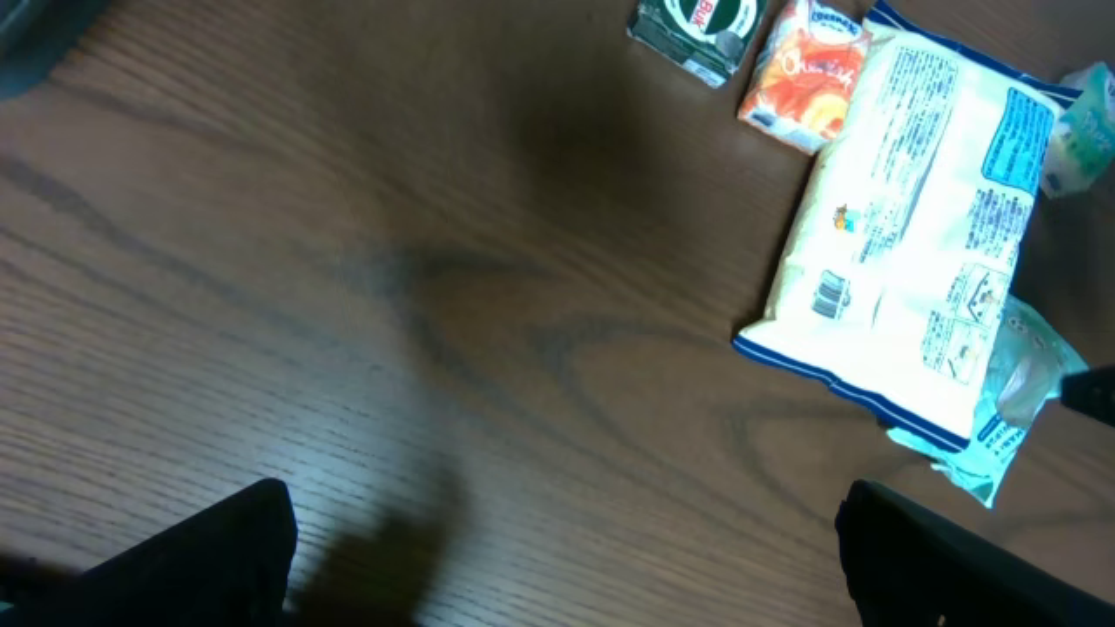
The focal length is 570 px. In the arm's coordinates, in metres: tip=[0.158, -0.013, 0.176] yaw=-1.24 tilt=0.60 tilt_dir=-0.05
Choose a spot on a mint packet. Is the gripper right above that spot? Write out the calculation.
Mint packet: pixel (1035, 357)
Where the gripper would land: (462, 416)
Gap right in the image ≈ 0.329 m
Gap up in the image ≈ 0.034 m
Image right, in the arm's axes = (cos(yaw), sin(yaw)) = (cos(-1.24), sin(-1.24)) = (0.325, -0.946)
Image up, in the arm's axes = (-sin(yaw), cos(yaw)) = (0.946, 0.325)
Move = gap right × image right + gap up × image up = 0.329 × (0.325, -0.946) + 0.034 × (0.946, 0.325) = (0.139, -0.300) m
New position = tip + move = (0.158, -0.013) + (0.139, -0.300) = (0.297, -0.313) m
Length of the move = √(0.139² + (-0.300)²) = 0.331 m
Lined up (within 0.02 m)? 0.331 ≥ 0.02, so no
